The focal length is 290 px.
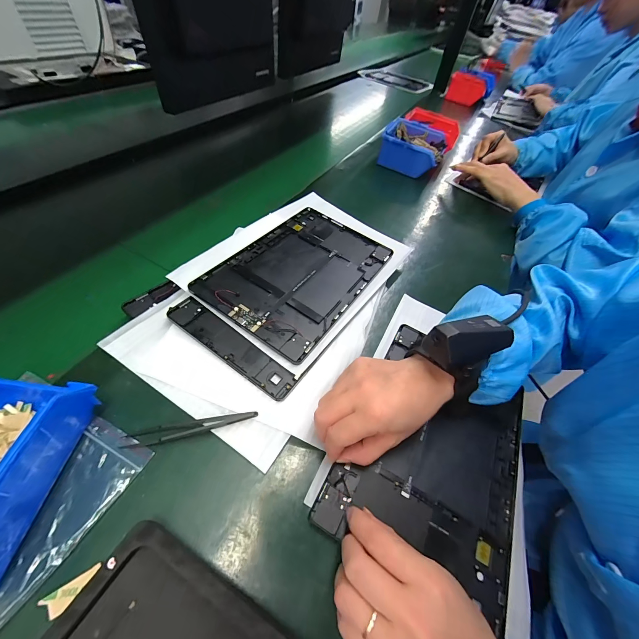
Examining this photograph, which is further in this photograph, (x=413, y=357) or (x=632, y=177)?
(x=632, y=177)

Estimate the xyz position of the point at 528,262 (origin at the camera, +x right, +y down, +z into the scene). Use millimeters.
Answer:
(368, -101, 504)

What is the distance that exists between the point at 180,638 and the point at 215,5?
0.896 m

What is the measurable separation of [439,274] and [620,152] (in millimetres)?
376

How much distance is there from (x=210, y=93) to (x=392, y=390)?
75.0 centimetres

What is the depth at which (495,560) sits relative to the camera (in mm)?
233

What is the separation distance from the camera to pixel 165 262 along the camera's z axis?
0.400 meters

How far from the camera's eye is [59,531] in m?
0.206

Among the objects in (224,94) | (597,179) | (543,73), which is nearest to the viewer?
(597,179)

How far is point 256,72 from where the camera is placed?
28.28 inches

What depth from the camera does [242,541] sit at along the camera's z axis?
0.720ft

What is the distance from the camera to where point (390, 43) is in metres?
1.329

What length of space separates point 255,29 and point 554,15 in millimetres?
1058

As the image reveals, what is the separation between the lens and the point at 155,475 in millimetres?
236

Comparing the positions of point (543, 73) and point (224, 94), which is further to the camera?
point (543, 73)

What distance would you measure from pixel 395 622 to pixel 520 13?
1.677 m

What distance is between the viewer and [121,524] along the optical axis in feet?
0.699

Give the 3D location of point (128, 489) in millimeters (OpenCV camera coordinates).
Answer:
(-152, 135, 227)

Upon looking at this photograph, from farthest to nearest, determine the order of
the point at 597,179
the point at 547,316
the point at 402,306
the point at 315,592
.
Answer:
the point at 597,179 → the point at 402,306 → the point at 547,316 → the point at 315,592

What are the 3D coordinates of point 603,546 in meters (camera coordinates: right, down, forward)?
(0.193, 0.154, 0.193)

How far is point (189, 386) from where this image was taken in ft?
0.889

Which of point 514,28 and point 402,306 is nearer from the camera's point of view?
point 402,306

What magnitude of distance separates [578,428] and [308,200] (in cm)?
44.3
